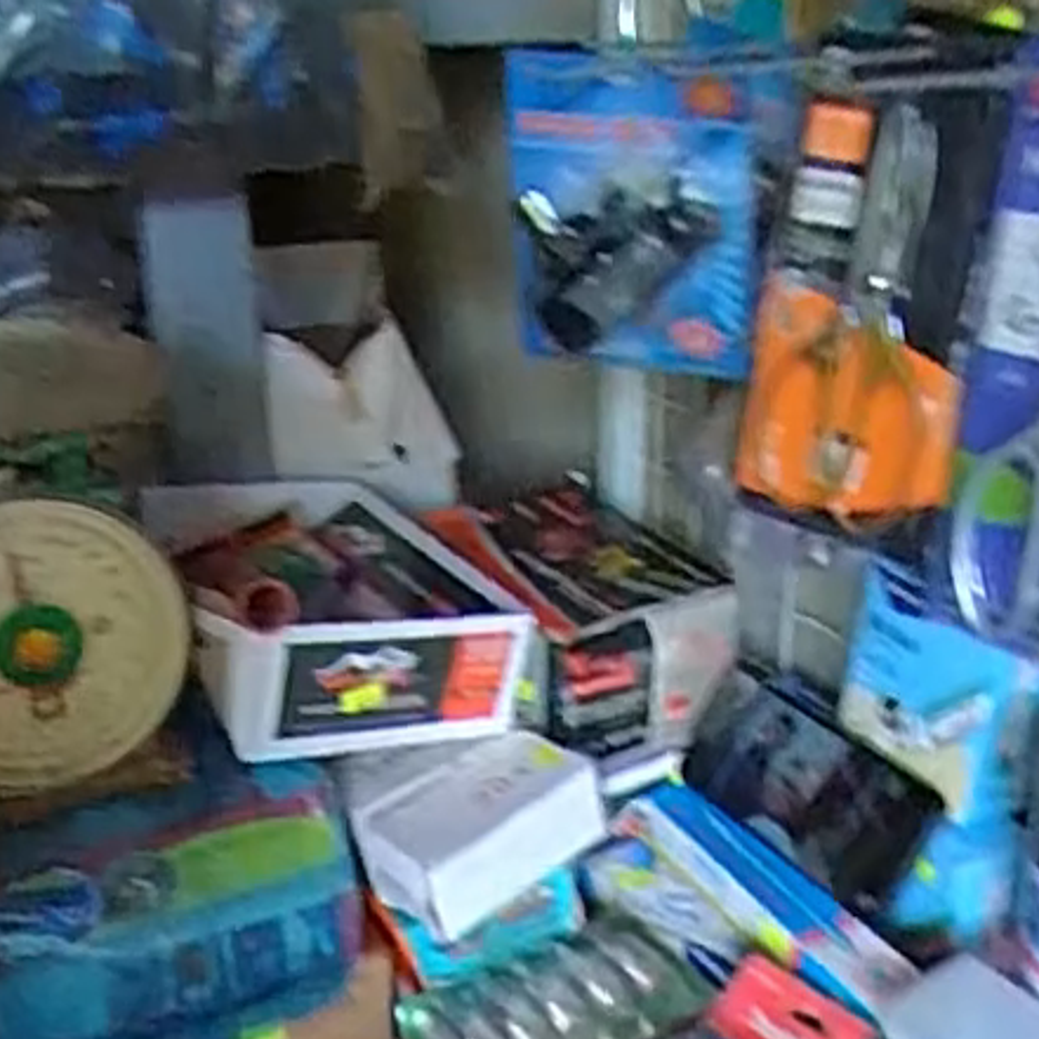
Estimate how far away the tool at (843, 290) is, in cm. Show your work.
Opposite edges: (905, 103), (840, 530)
True span across the line of sight: about 21.0 cm
Span in the image = sqrt((905 - 840)^2 + (530 - 103)^2) = 432 px
Focal length: about 1340 px
Depth = focal length * true span / span in the image = 1340 * 21.0 / 432 = 65.1 cm
